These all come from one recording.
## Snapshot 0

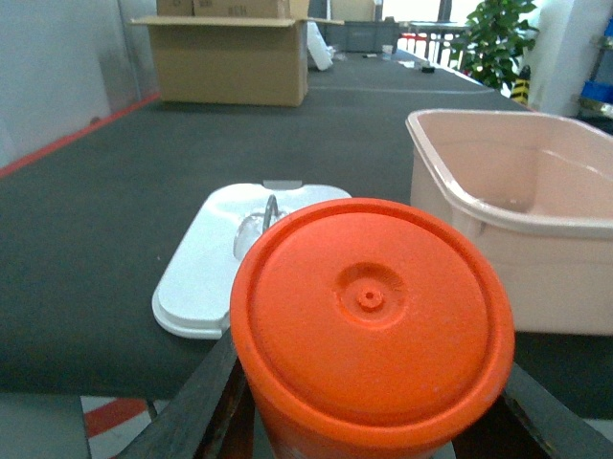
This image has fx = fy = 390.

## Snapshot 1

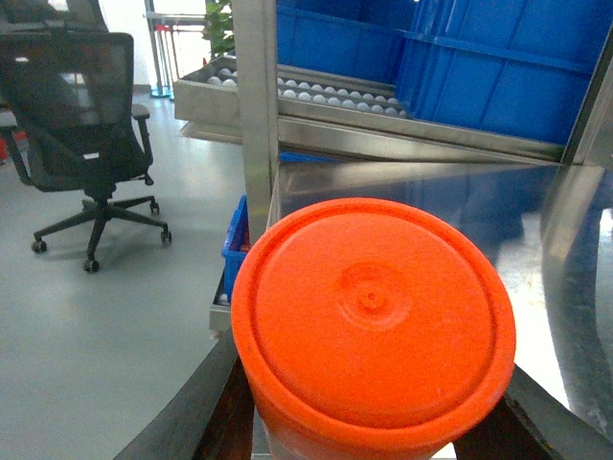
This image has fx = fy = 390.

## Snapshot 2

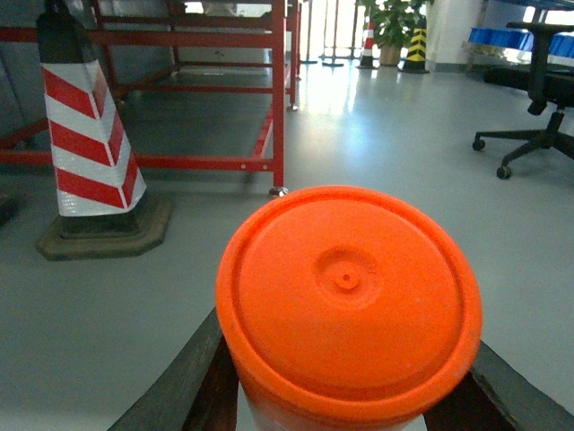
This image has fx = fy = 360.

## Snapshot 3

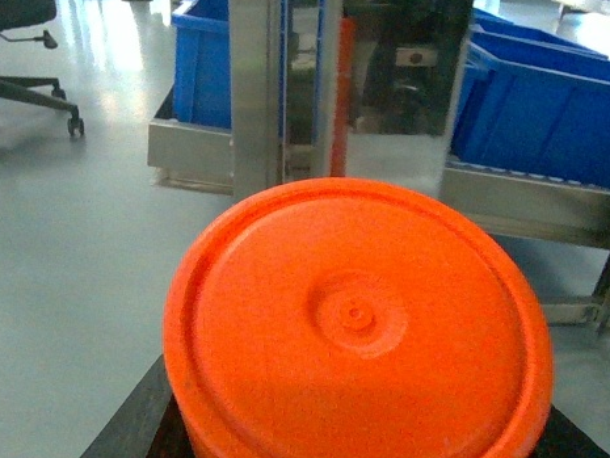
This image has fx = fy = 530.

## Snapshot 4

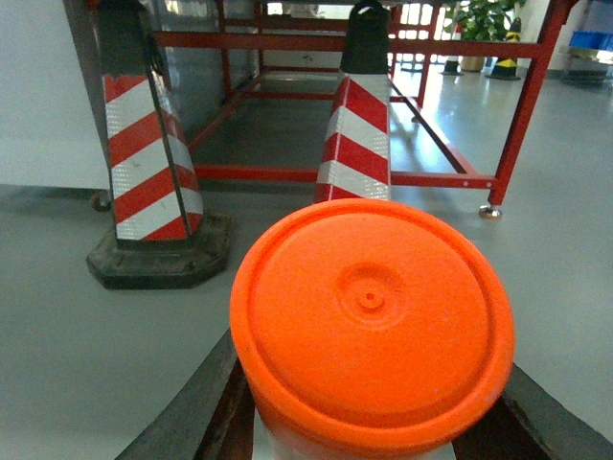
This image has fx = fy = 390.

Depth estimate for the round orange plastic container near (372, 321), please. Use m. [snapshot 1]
0.065 meters.

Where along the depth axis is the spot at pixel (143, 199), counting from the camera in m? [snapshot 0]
0.639 meters.

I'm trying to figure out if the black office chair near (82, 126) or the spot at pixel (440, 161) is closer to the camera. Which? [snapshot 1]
The spot at pixel (440, 161).

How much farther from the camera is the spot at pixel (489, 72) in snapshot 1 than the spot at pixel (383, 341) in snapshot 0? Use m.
0.681 meters.

